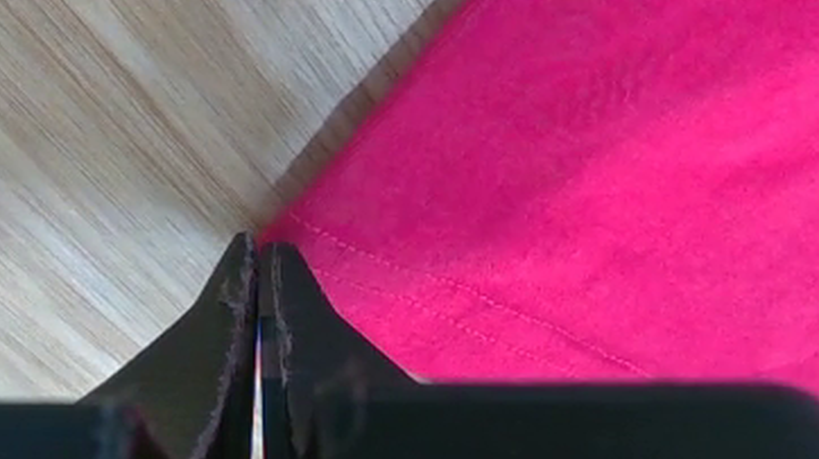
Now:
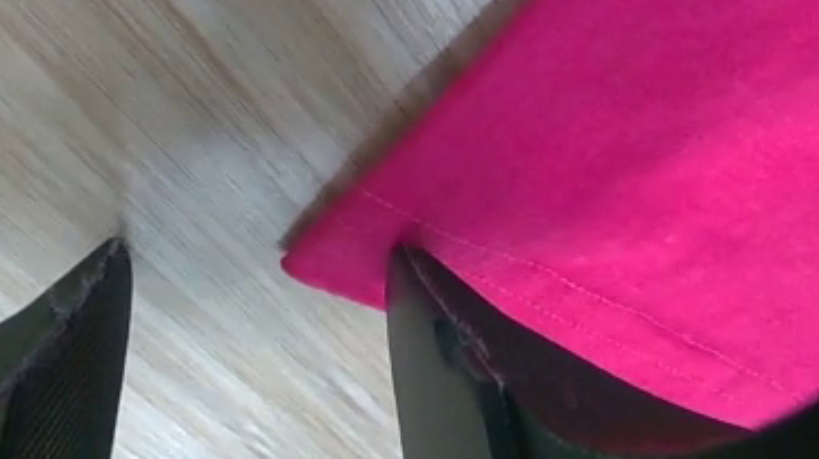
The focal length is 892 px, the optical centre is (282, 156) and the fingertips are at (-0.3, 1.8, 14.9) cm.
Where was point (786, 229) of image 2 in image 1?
[682, 243]
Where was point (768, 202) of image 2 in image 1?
[664, 217]
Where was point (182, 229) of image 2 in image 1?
[126, 273]
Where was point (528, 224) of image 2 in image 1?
[447, 246]
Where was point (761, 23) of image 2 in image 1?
[645, 52]
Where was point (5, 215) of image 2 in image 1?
out of view
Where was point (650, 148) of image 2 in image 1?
[554, 170]
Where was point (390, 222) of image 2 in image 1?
[320, 246]
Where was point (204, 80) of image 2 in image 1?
[146, 128]
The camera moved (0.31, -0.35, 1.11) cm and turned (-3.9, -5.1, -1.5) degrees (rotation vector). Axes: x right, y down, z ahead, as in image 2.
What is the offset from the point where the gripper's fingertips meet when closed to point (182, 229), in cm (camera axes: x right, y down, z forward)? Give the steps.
Same point in image 1: (126, 273)
Lens distortion: small
With the camera's turn undone = (126, 273) rotated by (3.9, 5.1, 1.5) degrees = (205, 208)
Parallax in x = 205 − 182 = 23 px
Pixels from centre = 205 − 282 = -77 px
Depth = (focal length × move right − pixels from centre × move ahead) / parallax = (892 × 0.31 − (-77) × 1.11) / 23 = (276.52 − (-85.47)) / 23 = 361.99 / 23 = 15.7 cm
Right of the camera = (x − centre x) × depth / focal length = (182 − 282) × 15.7 / 892 = -1.8 cm
Down from the camera = (y − centre y) × depth / focal length = (229 − 156) × 15.7 / 892 = 1.3 cm
From the fingertips = (right, down, depth) − fingertips = (-1.8, 1.3, 15.7) − (-0.3, 1.8, 14.9) = (-1.5, -0.5, 0.8) cm
Between the fingers? maybe
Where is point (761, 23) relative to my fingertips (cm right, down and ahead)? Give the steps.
Same point in image 1: (645, 52)
Lens distortion: too large to triangulate
Depth by eye ≈ 13.2 cm
Right of the camera = (x − centre x) × depth / focal length = (761 − 282) × 13.2 / 892 = 7.1 cm
Down from the camera = (y − centre y) × depth / focal length = (23 − 156) × 13.2 / 892 = -2.0 cm
From the fingertips = (right, down, depth) − fingertips = (7.1, -2.0, 13.2) − (-0.3, 1.8, 14.9) = (7.4, -3.8, -1.7) cm
Between the fingers? no
